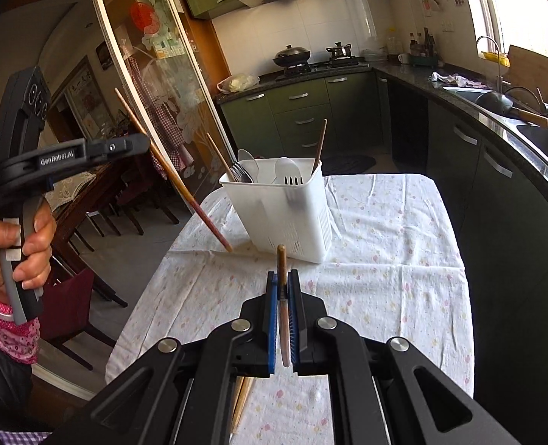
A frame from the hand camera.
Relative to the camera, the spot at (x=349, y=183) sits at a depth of 20 inches.
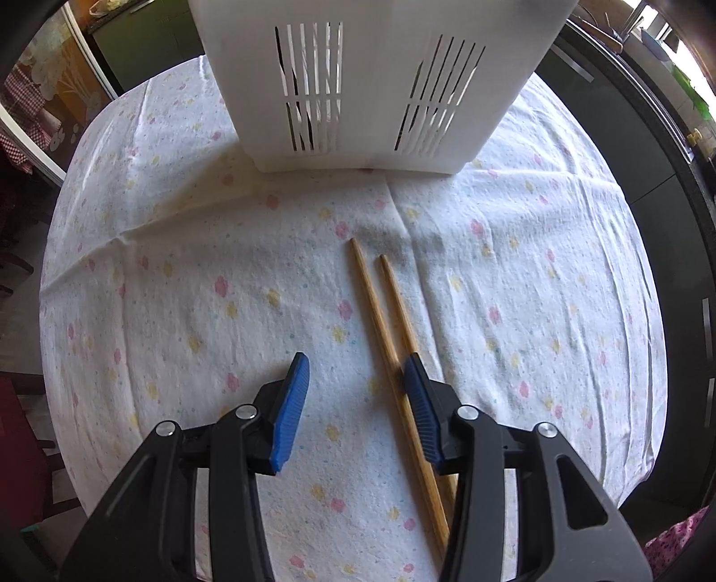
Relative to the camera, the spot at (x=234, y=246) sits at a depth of 5 inches.
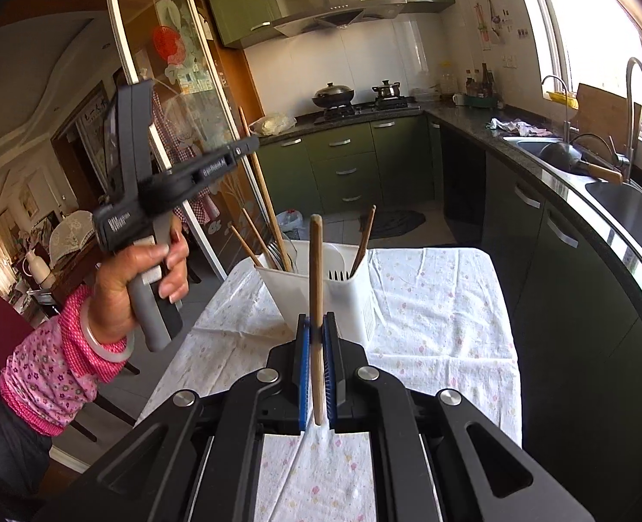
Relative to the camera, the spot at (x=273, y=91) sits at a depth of 77 inches.
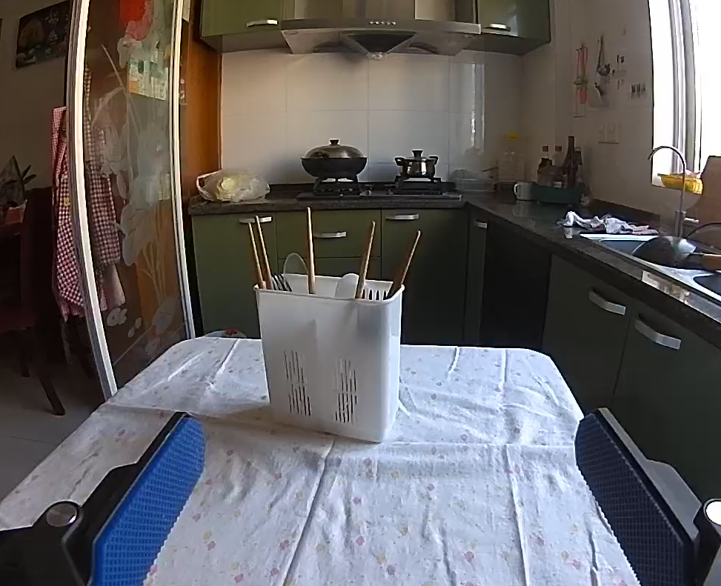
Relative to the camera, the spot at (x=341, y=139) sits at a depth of 95 inches.
